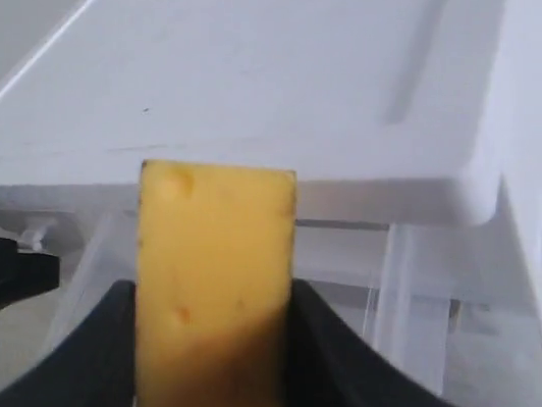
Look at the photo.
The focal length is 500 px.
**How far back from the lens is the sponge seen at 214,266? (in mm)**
Around 101 millimeters

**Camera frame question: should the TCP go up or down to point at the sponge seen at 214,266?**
Up

